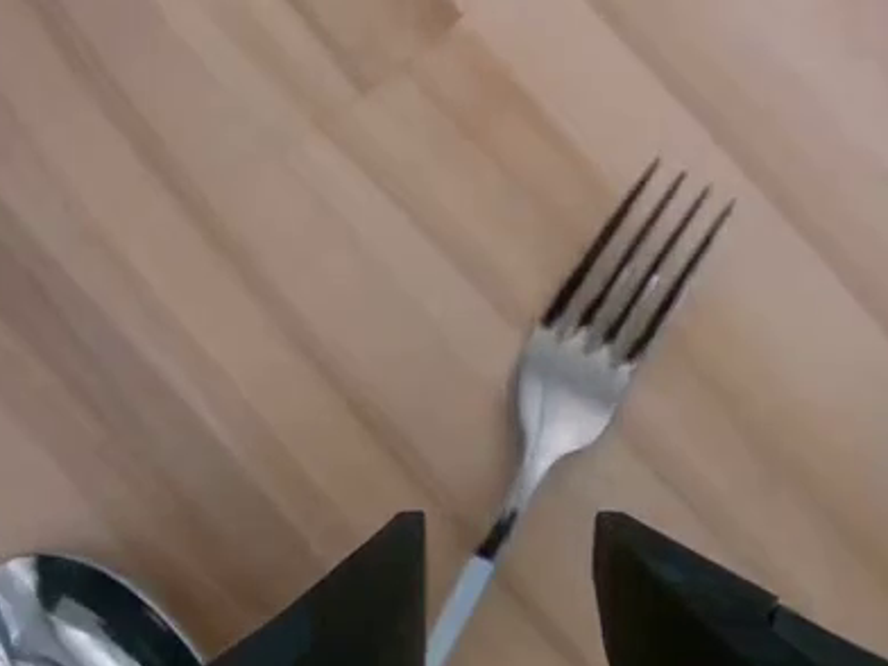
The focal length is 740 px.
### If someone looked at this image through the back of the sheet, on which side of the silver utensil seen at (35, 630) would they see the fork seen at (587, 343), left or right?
left

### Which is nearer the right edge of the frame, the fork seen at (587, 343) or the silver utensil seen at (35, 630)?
the fork

